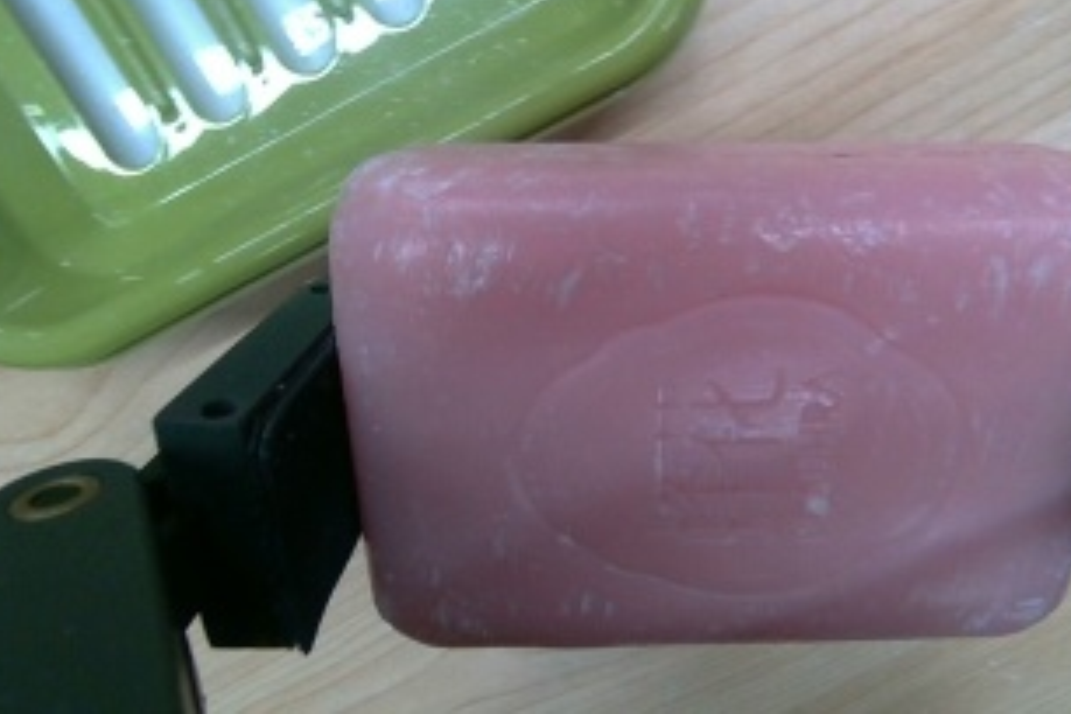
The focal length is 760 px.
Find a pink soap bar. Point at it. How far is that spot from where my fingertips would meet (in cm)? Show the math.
Where the fingertips would meet: pixel (701, 307), depth ≈ 11.2 cm
Pink soap bar: pixel (733, 365), depth ≈ 6.7 cm
Forward = object depth − fingertip depth = 6.7 − 11.2 = -4.5 cm
Right of the fingertips ≈ -0.1 cm
Down from the fingertips ≈ 0.4 cm
Straight-line distance = √(forward² + right² + down²) = √((-4.5)² + (-0.1)² + 0.4²) = 4.5 cm
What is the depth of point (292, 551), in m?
0.07
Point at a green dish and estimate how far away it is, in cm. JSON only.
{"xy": [78, 229], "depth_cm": 12.9}
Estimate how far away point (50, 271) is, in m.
0.12
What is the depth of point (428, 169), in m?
0.07
